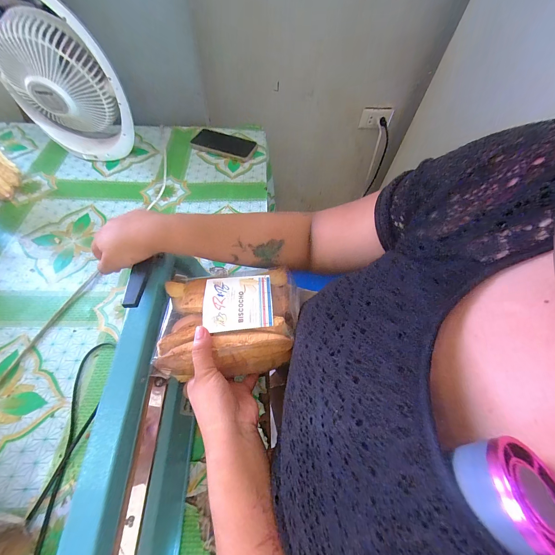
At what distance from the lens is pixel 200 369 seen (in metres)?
0.250

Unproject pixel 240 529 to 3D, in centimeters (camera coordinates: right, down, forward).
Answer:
(-2.7, 18.5, 19.1)

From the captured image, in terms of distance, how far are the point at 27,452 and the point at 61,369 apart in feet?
0.337

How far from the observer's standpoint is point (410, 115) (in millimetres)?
947

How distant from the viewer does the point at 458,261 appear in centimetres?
17.0

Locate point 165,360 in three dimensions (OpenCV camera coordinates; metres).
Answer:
(-0.115, 0.086, 0.267)

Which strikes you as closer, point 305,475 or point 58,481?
point 305,475

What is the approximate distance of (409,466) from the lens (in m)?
0.120

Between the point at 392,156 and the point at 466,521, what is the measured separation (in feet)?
3.973

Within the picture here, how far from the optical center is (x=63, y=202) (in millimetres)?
552

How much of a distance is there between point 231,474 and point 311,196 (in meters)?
1.391

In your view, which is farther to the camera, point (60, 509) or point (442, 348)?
point (60, 509)

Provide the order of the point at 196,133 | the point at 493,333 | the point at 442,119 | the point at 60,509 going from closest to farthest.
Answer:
the point at 493,333, the point at 60,509, the point at 196,133, the point at 442,119

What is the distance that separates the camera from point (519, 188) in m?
0.159

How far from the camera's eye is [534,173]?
156mm

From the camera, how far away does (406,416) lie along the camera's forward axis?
0.133 meters

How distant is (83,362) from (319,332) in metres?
0.383

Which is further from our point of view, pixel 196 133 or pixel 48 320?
pixel 196 133

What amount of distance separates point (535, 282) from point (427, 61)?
3.456 feet

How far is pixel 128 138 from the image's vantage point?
599mm

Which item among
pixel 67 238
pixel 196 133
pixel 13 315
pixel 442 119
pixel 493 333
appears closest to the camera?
pixel 493 333

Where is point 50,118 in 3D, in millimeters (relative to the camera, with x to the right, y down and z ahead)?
(-501, -350, 573)

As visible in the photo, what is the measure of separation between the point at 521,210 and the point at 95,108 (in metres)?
0.713
